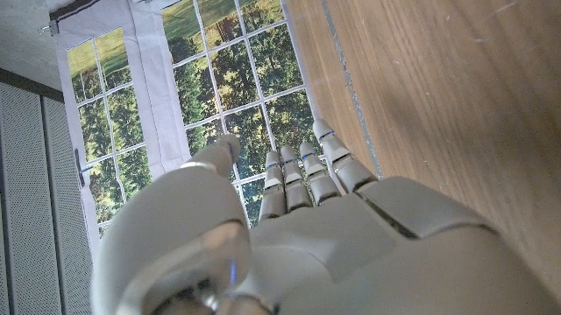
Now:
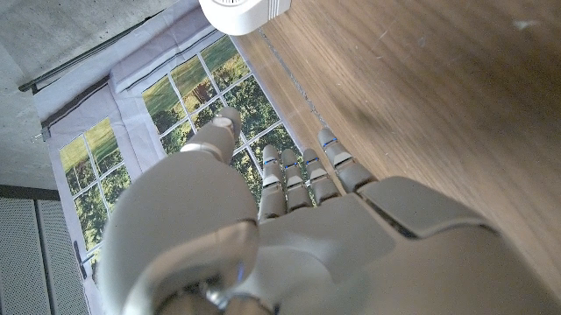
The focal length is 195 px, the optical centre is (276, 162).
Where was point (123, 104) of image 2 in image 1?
[139, 18]
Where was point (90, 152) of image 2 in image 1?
[99, 62]
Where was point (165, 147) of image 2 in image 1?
[177, 79]
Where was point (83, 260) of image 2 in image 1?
[82, 169]
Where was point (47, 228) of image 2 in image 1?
[52, 128]
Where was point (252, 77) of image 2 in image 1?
[284, 26]
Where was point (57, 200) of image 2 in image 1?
[62, 103]
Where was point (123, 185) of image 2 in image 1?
[128, 106]
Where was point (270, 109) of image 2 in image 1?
[296, 69]
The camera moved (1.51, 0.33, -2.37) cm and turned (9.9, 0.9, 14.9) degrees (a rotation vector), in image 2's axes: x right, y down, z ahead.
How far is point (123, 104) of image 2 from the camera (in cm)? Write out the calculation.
Match in image 1: (139, 18)
Lens distortion: small, but non-square pixels can throw off triangulation
Depth by eye ≈ 73.9 cm
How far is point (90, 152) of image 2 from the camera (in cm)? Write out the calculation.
Match in image 1: (99, 62)
Lens distortion: small, but non-square pixels can throw off triangulation
Depth by eye ≈ 72.2 cm
